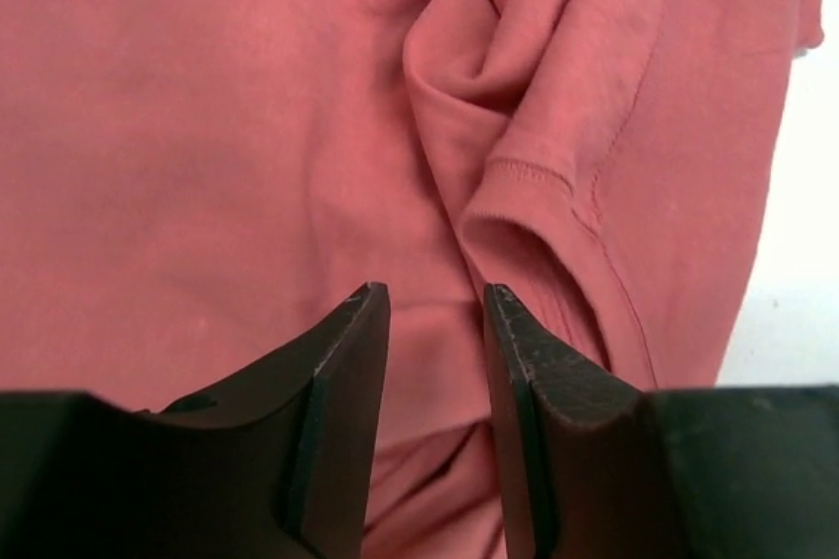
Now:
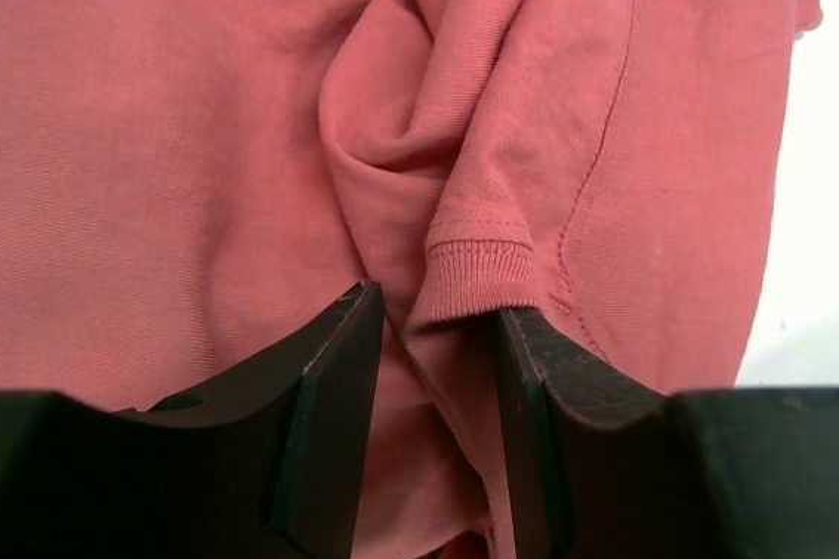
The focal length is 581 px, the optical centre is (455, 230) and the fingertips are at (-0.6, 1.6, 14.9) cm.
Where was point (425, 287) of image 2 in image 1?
[484, 192]
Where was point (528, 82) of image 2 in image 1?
[587, 40]
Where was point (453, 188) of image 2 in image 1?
[516, 120]
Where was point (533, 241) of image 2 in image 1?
[574, 176]
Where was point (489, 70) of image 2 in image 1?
[551, 30]
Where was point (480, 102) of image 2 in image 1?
[545, 54]
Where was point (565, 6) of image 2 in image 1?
out of view
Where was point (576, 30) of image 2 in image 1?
[623, 7]
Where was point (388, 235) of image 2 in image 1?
[456, 152]
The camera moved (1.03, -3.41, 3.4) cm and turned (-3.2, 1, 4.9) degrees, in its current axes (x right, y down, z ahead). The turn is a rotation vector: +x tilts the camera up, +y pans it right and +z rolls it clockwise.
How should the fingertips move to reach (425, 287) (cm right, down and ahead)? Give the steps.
Same point in image 1: (484, 192)
Lens distortion: small
Without the rotation = (484, 192) rotated by (3.2, -1, -4.9) degrees = (469, 157)
Disparity in y = 157 − 287 = -130 px
Pixels from centre = 157 − 230 = -73 px
Depth = (focal length × move down − pixels from centre × move ahead) / disparity = (581 × (-3.41) − (-73) × 3.4) / (-130) = (-1981.21 − (-248.2)) / (-130) = -1733.01 / (-130) = 13.3 cm
Right of the camera = (x − centre x) × depth / focal length = (425 − 455) × 13.3 / 581 = -0.7 cm
Down from the camera = (y − centre y) × depth / focal length = (287 − 230) × 13.3 / 581 = 1.3 cm
Offset = (right, down, depth) − fingertips = (-0.7, 1.3, 13.3) − (-0.6, 1.6, 14.9) = (-0.1, -0.3, -1.6) cm
Between the fingers? maybe
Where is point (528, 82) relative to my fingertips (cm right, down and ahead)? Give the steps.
Same point in image 1: (587, 40)
Lens distortion: small
Without the rotation = (587, 40) rotated by (3.2, -1, -4.9) degrees = (561, -6)
Disparity in y = -6 − 82 = -88 px
Pixels from centre = -6 − 230 = -236 px
Depth = (focal length × move down − pixels from centre × move ahead) / disparity = (581 × (-3.41) − (-236) × 3.4) / (-88) = (-1981.21 − (-802.4)) / (-88) = -1178.81 / (-88) = 13.4 cm
Right of the camera = (x − centre x) × depth / focal length = (528 − 455) × 13.4 / 581 = 1.7 cm
Down from the camera = (y − centre y) × depth / focal length = (82 − 230) × 13.4 / 581 = -3.4 cm
Offset = (right, down, depth) − fingertips = (1.7, -3.4, 13.4) − (-0.6, 1.6, 14.9) = (2.3, -5.0, -1.5) cm
Between the fingers? no
